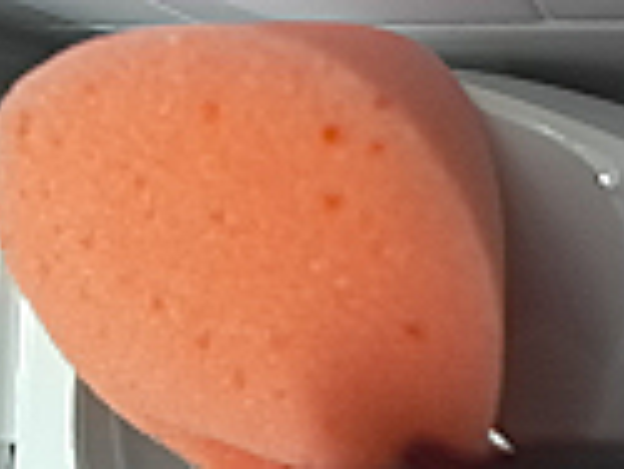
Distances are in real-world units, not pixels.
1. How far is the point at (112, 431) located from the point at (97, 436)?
0.6 in or so.
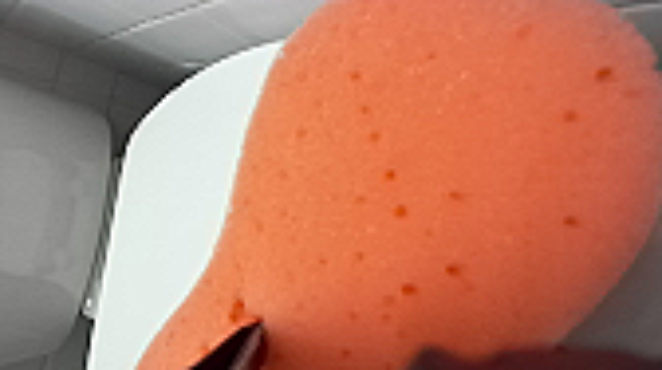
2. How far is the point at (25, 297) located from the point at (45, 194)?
3.9 in or so.
